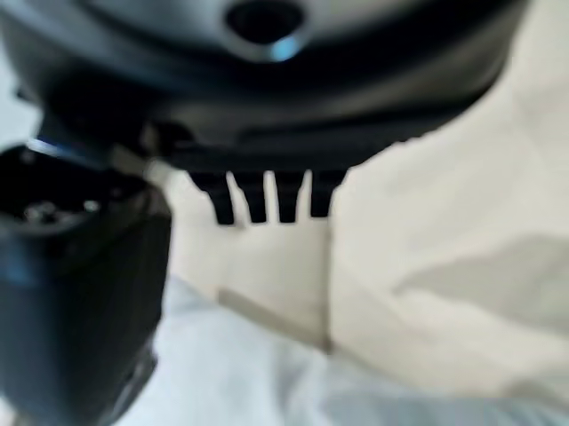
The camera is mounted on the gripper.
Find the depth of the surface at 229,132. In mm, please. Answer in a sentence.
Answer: The z-distance from the camera to the surface at 229,132 is 59 mm.
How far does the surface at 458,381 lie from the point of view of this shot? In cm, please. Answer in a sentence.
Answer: The surface at 458,381 appears at a camera distance of 17.4 cm.
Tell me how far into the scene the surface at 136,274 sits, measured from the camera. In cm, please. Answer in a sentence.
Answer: The surface at 136,274 has a depth from the camera of 6.5 cm.
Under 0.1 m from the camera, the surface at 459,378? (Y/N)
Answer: N
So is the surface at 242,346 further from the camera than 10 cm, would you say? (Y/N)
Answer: Y
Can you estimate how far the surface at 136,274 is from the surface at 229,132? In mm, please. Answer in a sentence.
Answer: The Euclidean distance from the surface at 229,132 to the surface at 136,274 measures 41 mm.
